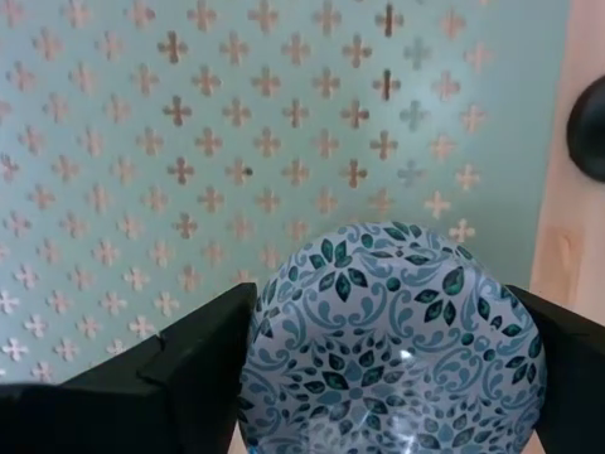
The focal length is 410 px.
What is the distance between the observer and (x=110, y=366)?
67 millimetres

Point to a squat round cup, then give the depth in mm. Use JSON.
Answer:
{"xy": [395, 341], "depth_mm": 74}

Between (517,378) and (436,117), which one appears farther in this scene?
(436,117)

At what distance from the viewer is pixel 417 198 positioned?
12.2 cm

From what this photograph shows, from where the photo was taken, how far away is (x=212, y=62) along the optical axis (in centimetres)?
12.1

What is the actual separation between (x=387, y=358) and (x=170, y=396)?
0.038m

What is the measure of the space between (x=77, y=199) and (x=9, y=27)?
0.051m

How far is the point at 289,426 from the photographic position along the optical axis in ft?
0.267

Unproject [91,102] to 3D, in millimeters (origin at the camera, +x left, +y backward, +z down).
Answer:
(62, -126, -36)

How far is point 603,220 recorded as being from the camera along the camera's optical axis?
246 mm

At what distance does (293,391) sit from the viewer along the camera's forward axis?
0.259 feet

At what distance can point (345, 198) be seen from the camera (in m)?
0.125

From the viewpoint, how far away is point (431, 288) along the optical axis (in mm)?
71

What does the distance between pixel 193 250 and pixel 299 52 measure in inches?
2.68

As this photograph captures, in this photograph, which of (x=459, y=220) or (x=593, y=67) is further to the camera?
(x=593, y=67)

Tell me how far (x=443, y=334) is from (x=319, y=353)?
0.91 inches

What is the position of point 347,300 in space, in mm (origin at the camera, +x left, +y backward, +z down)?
(-8, -73, 13)

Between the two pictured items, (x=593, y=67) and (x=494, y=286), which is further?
(x=593, y=67)
